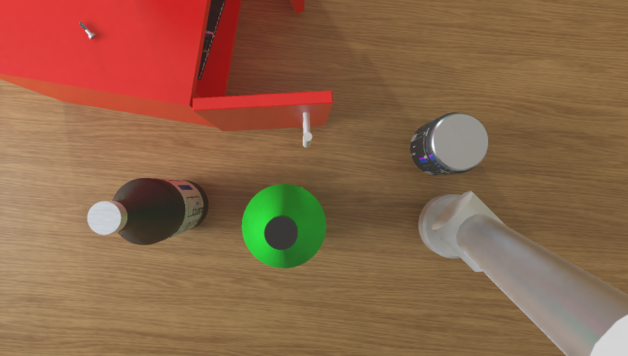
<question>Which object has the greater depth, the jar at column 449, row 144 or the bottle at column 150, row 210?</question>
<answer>the jar</answer>
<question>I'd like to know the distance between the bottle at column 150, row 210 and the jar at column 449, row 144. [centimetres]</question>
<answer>37.2 centimeters</answer>
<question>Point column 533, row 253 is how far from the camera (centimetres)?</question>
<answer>41.6 centimeters</answer>
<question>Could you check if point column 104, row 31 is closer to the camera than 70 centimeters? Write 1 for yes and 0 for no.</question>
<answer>1</answer>
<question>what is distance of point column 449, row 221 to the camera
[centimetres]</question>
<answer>62.2 centimeters</answer>
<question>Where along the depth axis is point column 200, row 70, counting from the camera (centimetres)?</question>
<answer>72.8 centimeters</answer>
